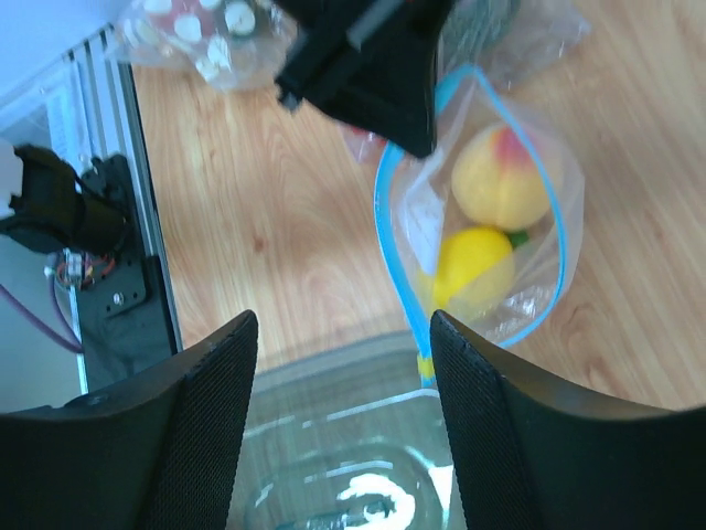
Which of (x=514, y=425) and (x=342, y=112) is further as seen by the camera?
(x=342, y=112)

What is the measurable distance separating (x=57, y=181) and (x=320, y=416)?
1.082 ft

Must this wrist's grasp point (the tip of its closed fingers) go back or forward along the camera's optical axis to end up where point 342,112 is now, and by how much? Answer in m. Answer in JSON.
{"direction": "forward", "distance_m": 0.075}

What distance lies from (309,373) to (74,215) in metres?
0.279

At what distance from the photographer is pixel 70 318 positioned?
0.505m

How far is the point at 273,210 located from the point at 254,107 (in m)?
0.129

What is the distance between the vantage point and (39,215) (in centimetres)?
37.5

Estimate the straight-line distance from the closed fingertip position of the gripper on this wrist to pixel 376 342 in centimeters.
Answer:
24.0

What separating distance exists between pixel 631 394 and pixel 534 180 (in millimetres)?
174

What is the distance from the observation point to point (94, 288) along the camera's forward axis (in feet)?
1.626

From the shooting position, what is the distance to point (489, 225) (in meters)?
0.322

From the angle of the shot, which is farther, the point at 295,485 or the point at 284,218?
the point at 284,218

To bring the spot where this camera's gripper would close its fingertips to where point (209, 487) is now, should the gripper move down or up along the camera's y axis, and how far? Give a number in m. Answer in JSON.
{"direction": "down", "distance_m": 0.031}

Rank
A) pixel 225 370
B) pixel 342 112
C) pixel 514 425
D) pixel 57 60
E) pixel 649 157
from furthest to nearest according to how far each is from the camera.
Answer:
pixel 57 60 > pixel 649 157 > pixel 342 112 > pixel 225 370 > pixel 514 425

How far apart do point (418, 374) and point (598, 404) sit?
30.4cm

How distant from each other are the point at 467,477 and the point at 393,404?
0.882 ft

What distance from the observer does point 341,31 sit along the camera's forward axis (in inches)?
6.56

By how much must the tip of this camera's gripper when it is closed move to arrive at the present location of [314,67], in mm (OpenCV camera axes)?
(-13, -104, 34)

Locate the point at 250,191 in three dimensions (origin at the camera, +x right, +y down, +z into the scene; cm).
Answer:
(-10.5, -7.7, 46.1)

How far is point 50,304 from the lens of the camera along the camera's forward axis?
20.46 inches

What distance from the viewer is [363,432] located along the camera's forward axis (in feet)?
1.214

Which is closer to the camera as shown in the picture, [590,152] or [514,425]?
[514,425]

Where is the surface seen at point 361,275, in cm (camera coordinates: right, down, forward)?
(1.2, 1.2, 39.9)

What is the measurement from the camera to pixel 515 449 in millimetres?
76

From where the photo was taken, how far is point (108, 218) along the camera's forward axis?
466mm

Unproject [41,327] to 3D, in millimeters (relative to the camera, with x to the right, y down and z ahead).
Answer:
(-367, 77, 505)

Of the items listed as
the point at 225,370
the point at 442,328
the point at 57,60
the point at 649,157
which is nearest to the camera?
the point at 225,370
